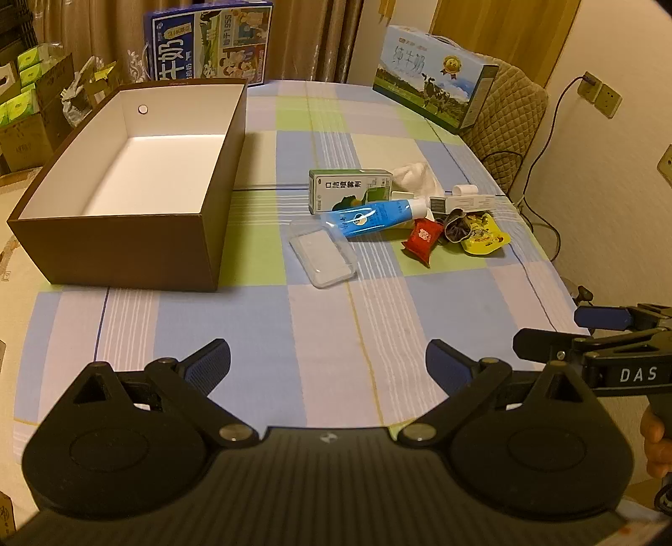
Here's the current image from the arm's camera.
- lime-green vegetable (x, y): no lime-green vegetable in view
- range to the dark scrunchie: 40.9 centimetres
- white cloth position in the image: (415,177)
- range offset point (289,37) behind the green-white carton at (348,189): 83.9 centimetres
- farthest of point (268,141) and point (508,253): point (268,141)
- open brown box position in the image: (125,251)
